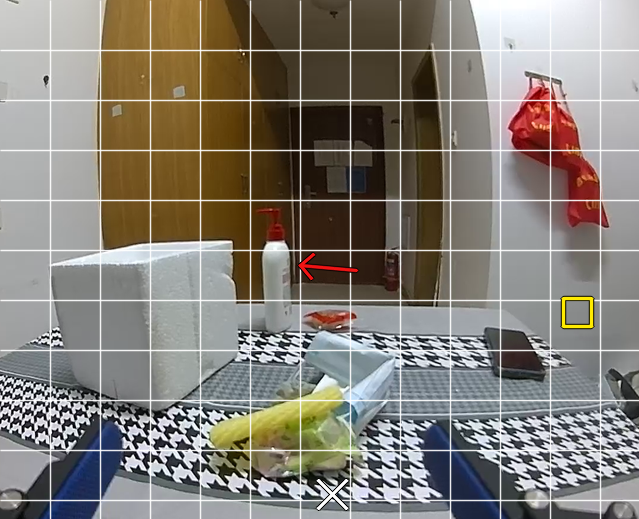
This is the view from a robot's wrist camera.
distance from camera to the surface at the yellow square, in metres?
1.39 m.

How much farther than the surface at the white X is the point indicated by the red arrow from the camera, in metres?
3.99 m.

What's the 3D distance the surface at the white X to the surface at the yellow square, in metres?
1.69 m.

